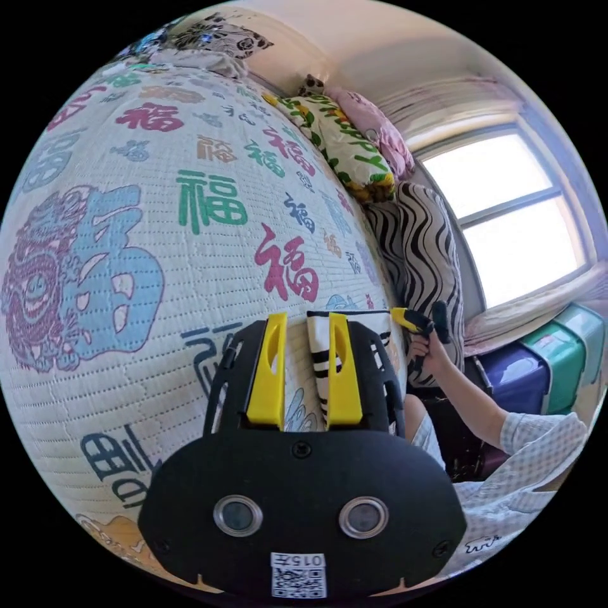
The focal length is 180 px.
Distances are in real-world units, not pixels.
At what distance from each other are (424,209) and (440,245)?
218 mm

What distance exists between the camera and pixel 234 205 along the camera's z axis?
0.219 metres

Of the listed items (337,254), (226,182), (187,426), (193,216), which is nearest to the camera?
(187,426)

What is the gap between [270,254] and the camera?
9.78 inches

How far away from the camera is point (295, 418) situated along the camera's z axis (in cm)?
20.2

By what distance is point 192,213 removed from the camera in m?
0.168

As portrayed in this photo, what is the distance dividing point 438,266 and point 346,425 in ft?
3.055

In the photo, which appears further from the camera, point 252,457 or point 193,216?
point 193,216

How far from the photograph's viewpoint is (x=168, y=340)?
0.125 metres

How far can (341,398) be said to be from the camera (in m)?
0.068

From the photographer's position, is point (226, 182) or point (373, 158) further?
point (373, 158)

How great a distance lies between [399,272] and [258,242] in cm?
98.1

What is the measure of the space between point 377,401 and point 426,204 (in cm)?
112.3

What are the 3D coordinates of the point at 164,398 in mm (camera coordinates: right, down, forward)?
(-117, 73, 108)

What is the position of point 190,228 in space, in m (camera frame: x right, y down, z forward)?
(-0.132, -0.093, 0.164)

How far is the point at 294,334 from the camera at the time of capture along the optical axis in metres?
0.242

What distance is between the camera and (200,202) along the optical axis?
0.587 ft

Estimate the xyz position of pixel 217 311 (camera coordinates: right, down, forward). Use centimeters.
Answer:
(-9.1, 0.1, 17.0)

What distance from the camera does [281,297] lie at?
0.794 feet

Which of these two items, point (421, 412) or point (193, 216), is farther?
point (421, 412)

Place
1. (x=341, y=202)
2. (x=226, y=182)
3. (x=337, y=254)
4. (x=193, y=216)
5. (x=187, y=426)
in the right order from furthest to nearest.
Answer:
(x=341, y=202), (x=337, y=254), (x=226, y=182), (x=193, y=216), (x=187, y=426)

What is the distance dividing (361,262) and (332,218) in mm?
171

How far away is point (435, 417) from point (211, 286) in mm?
1028
